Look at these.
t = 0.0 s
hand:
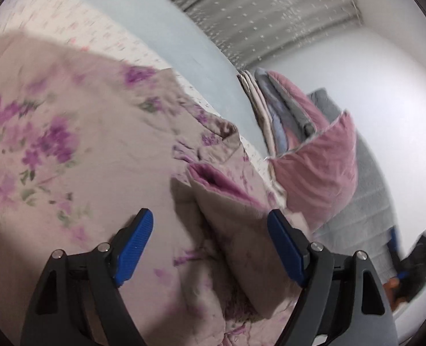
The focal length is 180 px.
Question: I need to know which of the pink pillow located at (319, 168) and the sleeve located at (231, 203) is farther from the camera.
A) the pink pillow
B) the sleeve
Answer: A) the pink pillow

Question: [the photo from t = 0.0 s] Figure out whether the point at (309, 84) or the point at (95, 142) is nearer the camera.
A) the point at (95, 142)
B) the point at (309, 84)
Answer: A) the point at (95, 142)

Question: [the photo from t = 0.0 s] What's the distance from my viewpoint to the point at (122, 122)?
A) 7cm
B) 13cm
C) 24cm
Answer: B) 13cm

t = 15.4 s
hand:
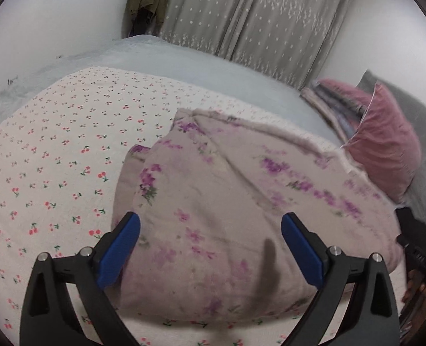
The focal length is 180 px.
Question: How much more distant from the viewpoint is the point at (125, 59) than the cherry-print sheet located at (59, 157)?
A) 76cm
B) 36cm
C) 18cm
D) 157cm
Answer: B) 36cm

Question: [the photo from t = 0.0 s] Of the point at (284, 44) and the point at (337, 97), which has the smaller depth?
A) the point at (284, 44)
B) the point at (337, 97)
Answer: B) the point at (337, 97)

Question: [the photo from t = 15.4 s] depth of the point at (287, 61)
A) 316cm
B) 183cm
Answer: B) 183cm

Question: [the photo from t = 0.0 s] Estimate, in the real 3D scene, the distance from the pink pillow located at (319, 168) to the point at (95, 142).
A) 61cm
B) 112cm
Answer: A) 61cm

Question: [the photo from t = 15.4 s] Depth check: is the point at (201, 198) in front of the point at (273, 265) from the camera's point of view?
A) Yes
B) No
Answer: B) No

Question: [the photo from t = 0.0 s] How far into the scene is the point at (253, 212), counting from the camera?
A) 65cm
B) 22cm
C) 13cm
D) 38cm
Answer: C) 13cm

